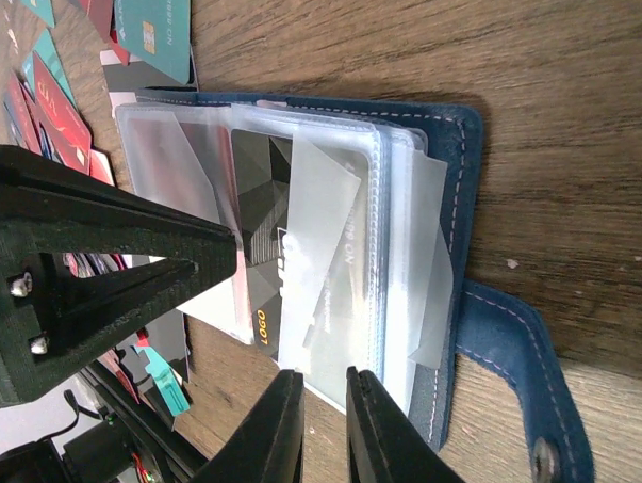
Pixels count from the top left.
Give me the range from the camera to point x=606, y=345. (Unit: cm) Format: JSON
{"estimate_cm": 8.5}
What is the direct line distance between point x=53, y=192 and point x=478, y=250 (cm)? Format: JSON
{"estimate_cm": 12.1}
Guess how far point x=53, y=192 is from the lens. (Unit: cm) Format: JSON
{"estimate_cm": 12.3}
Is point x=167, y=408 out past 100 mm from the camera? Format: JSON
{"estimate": true}
